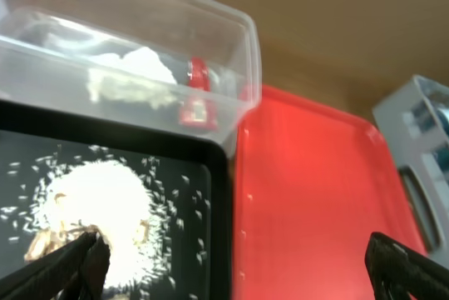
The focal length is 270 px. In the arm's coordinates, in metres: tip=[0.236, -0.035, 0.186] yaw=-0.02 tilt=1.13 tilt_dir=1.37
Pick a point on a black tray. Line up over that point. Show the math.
Black tray: pixel (19, 132)
Going straight down, the gripper lands: below the picture
Gap right in the picture ≈ -0.172 m
Gap up in the picture ≈ 0.155 m
Picture right, in the arm's axes = (cos(yaw), sin(yaw)) = (cos(-0.02), sin(-0.02)) = (1.000, -0.020)
Picture up, in the arm's axes = (-sin(yaw), cos(yaw)) = (0.020, 1.000)
Move = gap right × picture right + gap up × picture up = -0.172 × (1.000, -0.020) + 0.155 × (0.020, 1.000) = (-0.169, 0.158) m
Goal = tip + move = (0.236, -0.035) + (-0.169, 0.158) = (0.067, 0.123) m
Length of the move = √((-0.169)² + 0.158²) = 0.231 m
Lined up before moving (within 0.02 m)? 0.231 ≥ 0.02, so no
